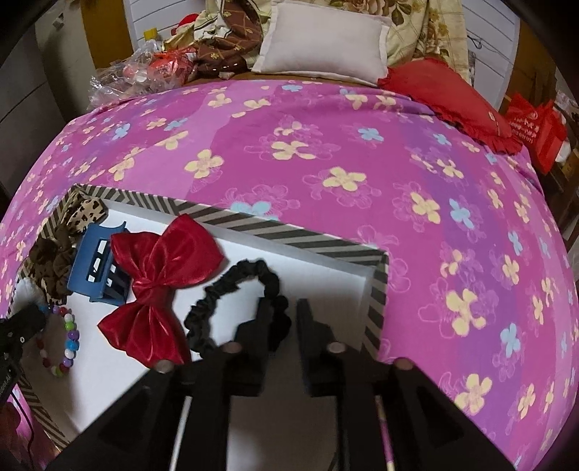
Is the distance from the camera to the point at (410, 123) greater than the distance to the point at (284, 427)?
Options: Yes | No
Yes
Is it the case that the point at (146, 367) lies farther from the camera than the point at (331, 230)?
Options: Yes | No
No
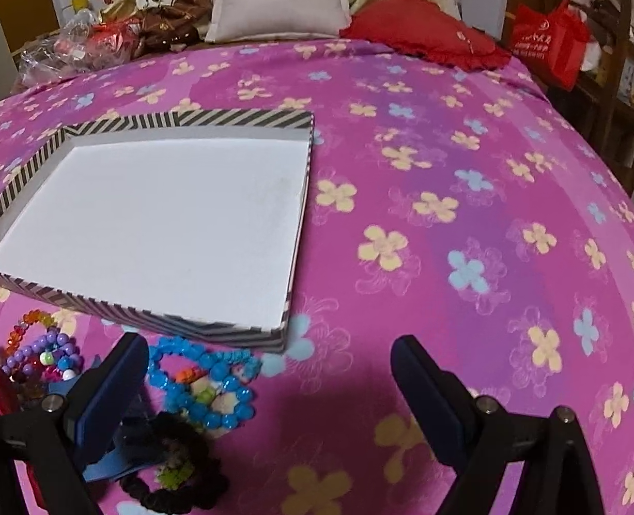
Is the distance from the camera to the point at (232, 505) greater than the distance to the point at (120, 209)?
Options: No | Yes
No
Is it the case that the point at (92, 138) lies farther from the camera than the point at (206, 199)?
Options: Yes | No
Yes
